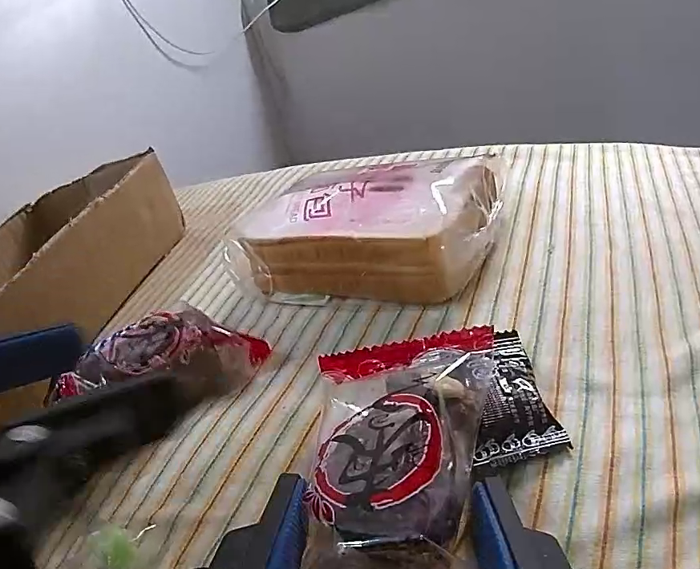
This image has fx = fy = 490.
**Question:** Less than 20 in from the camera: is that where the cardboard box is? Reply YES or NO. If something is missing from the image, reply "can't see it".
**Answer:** YES

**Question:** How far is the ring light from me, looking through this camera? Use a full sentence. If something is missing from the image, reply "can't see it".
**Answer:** can't see it

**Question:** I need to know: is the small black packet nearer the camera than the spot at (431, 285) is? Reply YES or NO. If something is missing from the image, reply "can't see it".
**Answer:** YES

